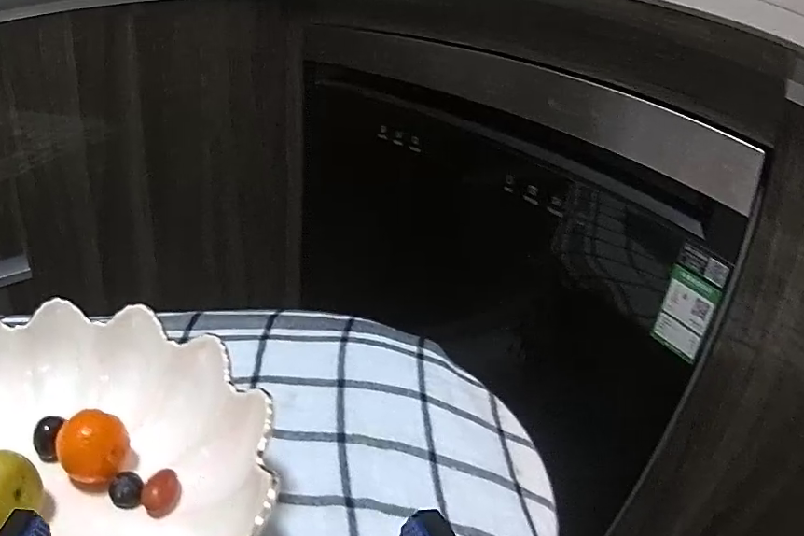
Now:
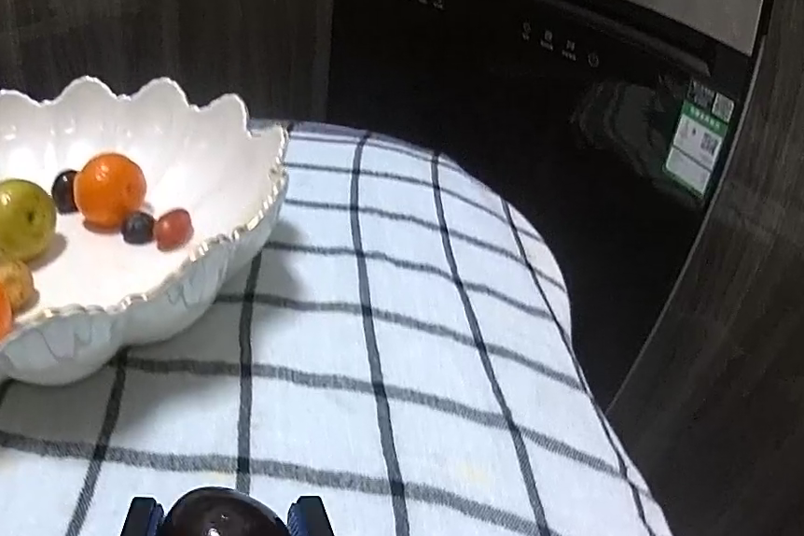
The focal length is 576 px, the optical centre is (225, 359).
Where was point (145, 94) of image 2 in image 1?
[120, 321]
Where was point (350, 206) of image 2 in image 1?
[337, 436]
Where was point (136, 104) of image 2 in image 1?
[111, 334]
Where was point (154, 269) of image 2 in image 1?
out of view
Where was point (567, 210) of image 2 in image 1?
[552, 367]
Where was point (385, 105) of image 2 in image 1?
[363, 246]
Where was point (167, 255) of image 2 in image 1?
[157, 523]
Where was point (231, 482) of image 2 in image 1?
out of view
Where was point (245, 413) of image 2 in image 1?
out of view
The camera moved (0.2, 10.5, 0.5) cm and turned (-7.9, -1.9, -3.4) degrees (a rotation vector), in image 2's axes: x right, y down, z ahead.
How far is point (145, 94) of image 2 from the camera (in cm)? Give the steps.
In image 1: (120, 321)
Lens distortion: too large to triangulate
Depth by eye ≈ 37.4 cm
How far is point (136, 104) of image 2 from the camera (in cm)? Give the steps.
In image 1: (111, 334)
Lens distortion: too large to triangulate
Depth by eye ≈ 37.8 cm
